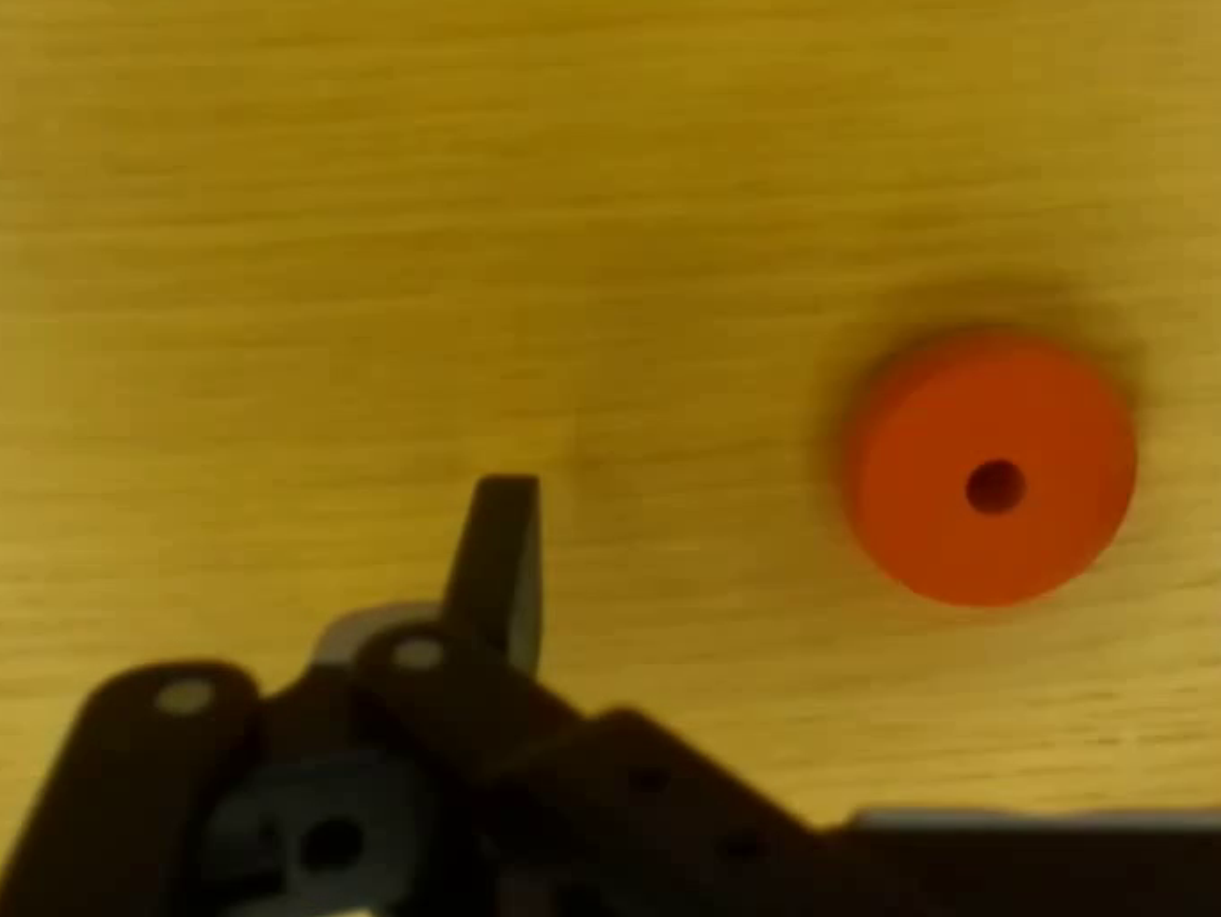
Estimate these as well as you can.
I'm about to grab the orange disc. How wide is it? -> 3.7 cm
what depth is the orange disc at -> 17.1 cm
